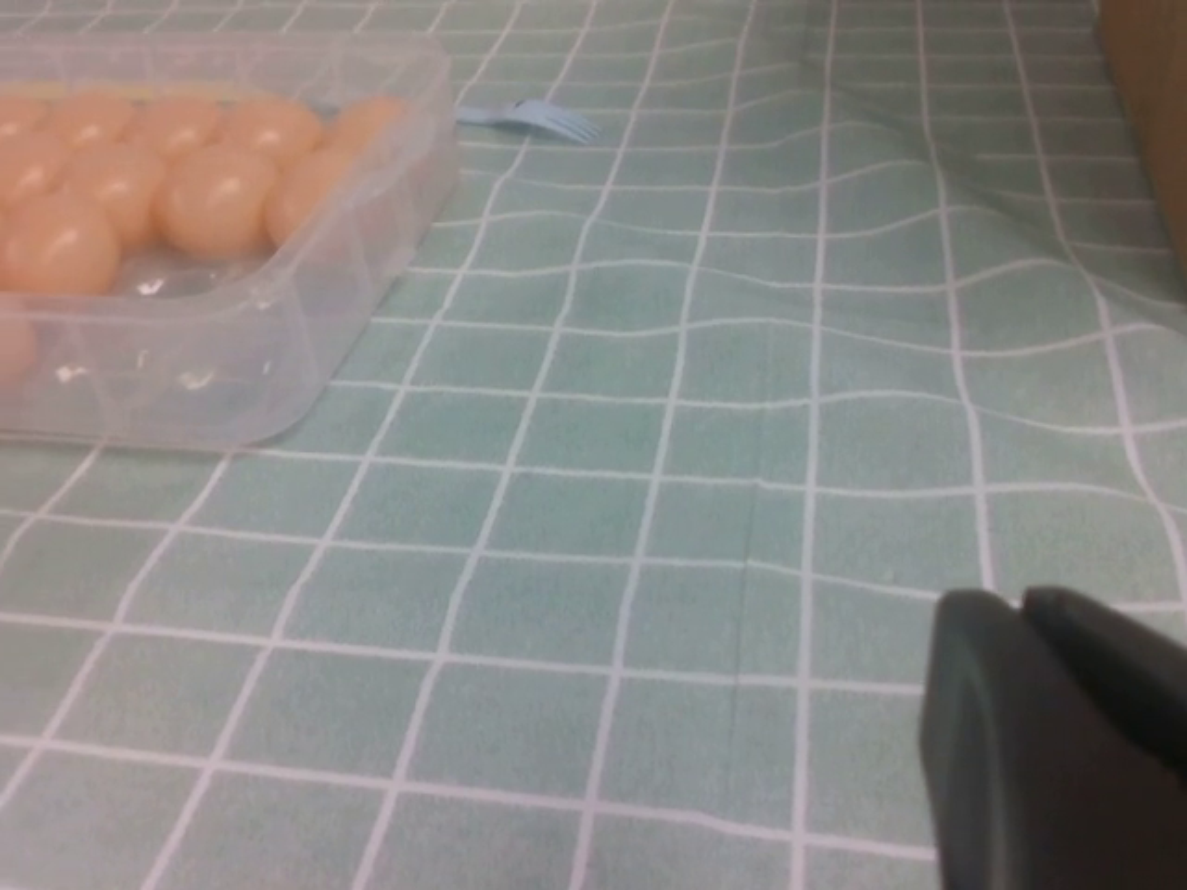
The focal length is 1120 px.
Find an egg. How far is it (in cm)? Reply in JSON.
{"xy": [212, 195], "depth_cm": 44.8}
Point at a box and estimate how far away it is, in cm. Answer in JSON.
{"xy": [219, 362], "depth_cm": 34.8}
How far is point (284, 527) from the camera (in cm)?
34.8
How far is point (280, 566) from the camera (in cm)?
33.5
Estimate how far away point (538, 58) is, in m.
0.636
